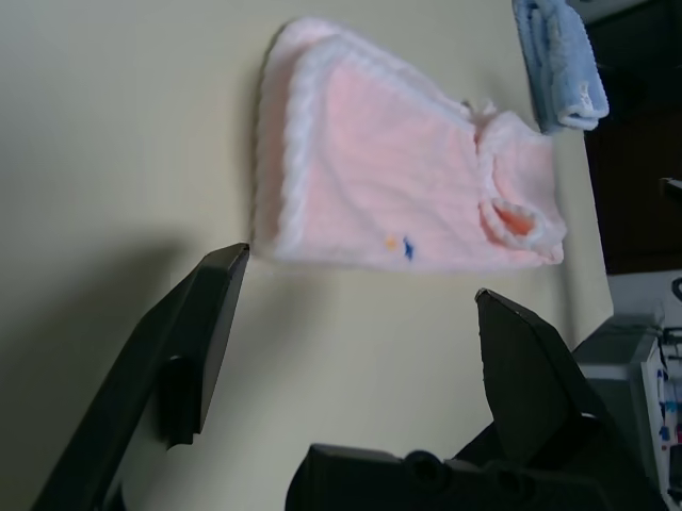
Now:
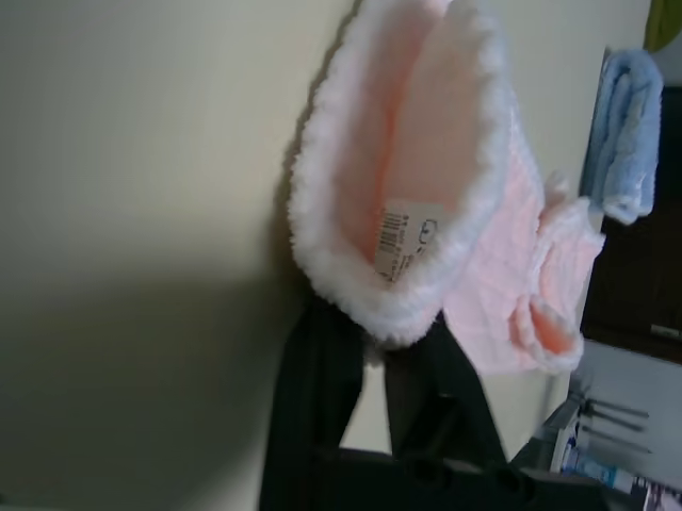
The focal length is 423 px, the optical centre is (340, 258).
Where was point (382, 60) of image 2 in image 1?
[290, 63]
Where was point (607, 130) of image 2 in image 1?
[539, 58]
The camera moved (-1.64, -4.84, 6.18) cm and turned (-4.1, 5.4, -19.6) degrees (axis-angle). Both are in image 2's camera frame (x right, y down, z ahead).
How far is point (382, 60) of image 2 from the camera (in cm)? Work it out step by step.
Same point in image 1: (290, 63)
Lens distortion: small
Without the rotation = (290, 63) rotated by (4.1, -5.4, 19.6) degrees = (324, 11)
Shift in x = 324 - 382 = -58 px
Pixels from centre = 324 - 340 = -16 px
Depth = (focal length * move right - pixels from centre * move ahead) / shift = (423 * (-1.64) - (-16) * 6.18) / (-58) = (-693.72 - (-98.88)) / (-58) = -594.84 / (-58) = 10.3 cm
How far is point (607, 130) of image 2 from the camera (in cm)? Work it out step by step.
Same point in image 1: (539, 58)
Lens distortion: small
Without the rotation = (539, 58) rotated by (4.1, -5.4, 19.6) degrees = (557, 102)
Shift in x = 557 - 607 = -50 px
Pixels from centre = 557 - 340 = 217 px
Depth = (focal length * move right - pixels from centre * move ahead) / shift = (423 * (-1.64) - 217 * 6.18) / (-50) = (-693.72 - 1341.06) / (-50) = -2034.78 / (-50) = 40.7 cm
